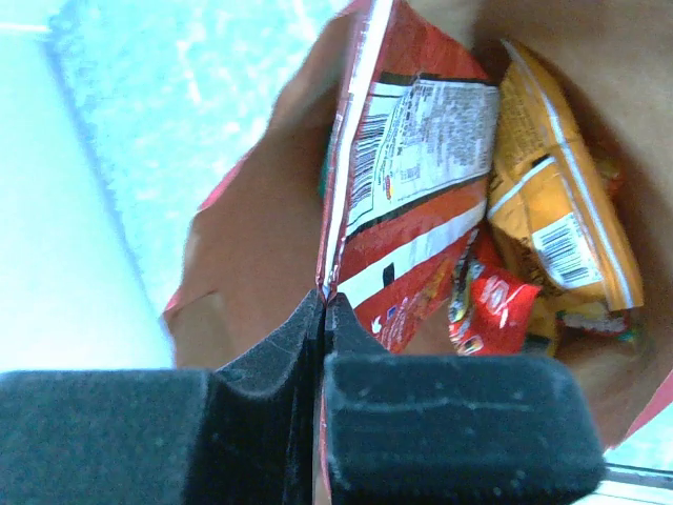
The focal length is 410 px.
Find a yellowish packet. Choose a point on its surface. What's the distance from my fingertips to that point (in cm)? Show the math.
Where the fingertips would meet: pixel (335, 296), depth ≈ 14.9 cm
Yellowish packet: pixel (559, 236), depth ≈ 24.4 cm
Forward = object depth − fingertip depth = 24.4 − 14.9 = 9.5 cm
Right of the fingertips ≈ 13.1 cm
Down from the fingertips ≈ -2.5 cm
Total distance = √(forward² + right² + down²) = √(9.5² + 13.1² + (-2.5)²) = 16.4 cm
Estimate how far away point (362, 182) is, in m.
0.137
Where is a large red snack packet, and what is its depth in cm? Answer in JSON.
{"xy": [412, 142], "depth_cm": 16.4}
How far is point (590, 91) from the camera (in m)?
0.246
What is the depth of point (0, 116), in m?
0.614
